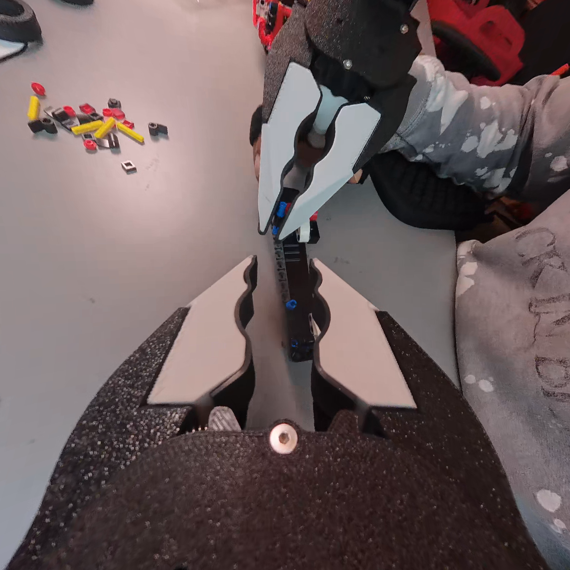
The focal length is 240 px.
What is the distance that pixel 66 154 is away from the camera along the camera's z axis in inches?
7.13

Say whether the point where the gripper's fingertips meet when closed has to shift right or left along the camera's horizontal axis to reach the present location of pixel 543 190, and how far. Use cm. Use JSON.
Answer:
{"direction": "right", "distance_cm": 31.0}

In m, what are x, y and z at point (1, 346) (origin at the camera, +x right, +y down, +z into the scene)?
(-0.151, 0.033, 0.127)

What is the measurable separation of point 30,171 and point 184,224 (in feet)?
0.345

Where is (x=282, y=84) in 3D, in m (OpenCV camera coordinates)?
(-0.001, -0.121, 0.145)

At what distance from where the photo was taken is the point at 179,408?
0.201ft

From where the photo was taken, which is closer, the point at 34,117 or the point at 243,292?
the point at 243,292

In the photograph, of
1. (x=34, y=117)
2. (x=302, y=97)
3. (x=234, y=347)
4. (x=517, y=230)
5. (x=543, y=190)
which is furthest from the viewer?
(x=543, y=190)

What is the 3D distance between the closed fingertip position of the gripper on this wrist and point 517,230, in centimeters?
25.4

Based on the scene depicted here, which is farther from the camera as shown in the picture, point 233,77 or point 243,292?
point 233,77

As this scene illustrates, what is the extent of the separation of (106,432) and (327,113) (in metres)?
0.214

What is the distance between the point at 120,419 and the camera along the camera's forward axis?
0.193ft

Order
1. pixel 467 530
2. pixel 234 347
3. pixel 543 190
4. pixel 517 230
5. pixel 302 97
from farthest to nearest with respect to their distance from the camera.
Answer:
pixel 543 190 > pixel 517 230 > pixel 302 97 > pixel 234 347 > pixel 467 530

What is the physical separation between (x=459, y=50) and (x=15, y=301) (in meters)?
1.007

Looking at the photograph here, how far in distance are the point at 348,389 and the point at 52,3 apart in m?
0.430

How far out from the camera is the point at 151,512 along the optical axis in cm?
4.2

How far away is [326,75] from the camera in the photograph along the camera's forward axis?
6.09 inches

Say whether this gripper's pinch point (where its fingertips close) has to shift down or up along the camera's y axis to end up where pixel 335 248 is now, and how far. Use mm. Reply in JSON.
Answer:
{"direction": "up", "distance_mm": 22}

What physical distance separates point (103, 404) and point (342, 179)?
6.16 inches

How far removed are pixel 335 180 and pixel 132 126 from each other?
0.625 ft

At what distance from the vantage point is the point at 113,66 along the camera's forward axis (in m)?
0.231

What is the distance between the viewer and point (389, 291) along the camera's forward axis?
0.783 ft

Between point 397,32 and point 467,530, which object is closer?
point 467,530

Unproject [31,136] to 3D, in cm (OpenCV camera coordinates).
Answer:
(-18.8, -11.0, 17.7)

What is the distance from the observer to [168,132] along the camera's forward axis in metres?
0.223

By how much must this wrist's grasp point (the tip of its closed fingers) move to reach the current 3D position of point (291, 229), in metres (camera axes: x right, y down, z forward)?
(0.004, -0.022, 0.002)

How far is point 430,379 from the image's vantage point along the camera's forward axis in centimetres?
6.9
